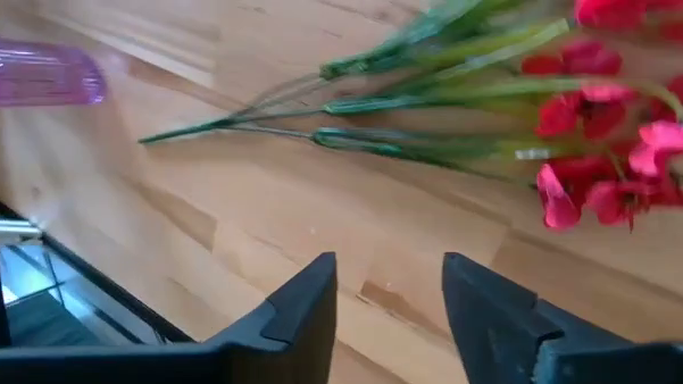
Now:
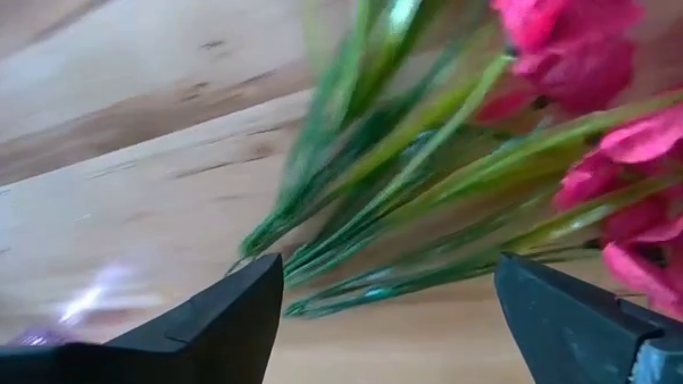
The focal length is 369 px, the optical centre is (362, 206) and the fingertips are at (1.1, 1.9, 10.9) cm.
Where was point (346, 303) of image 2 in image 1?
[360, 147]
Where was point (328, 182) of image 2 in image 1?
[404, 57]
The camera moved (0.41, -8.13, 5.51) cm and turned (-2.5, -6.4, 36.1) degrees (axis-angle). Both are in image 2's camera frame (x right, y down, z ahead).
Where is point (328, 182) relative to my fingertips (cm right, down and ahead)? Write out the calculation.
Same point in image 1: (404, 57)
Lens distortion: small
Without the rotation = (404, 57) rotated by (2.5, 6.4, -36.1) degrees = (341, 29)
Disparity in y = 29 - 182 = -153 px
Pixels from centre = 29 - 206 = -177 px
Depth = (focal length × move down - pixels from centre × move ahead) / disparity = (369 × (-8.13) - (-177) × 5.51) / (-153) = (-2999.97 - (-975.27)) / (-153) = -2024.7 / (-153) = 13.2 cm
Right of the camera = (x - centre x) × depth / focal length = (328 - 362) × 13.2 / 369 = -1.2 cm
Down from the camera = (y - centre y) × depth / focal length = (182 - 206) × 13.2 / 369 = -0.9 cm
Offset = (right, down, depth) - fingertips = (-1.2, -0.9, 13.2) - (1.1, 1.9, 10.9) = (-2.3, -2.8, 2.3) cm
Would the fingertips close on that exact spot? no
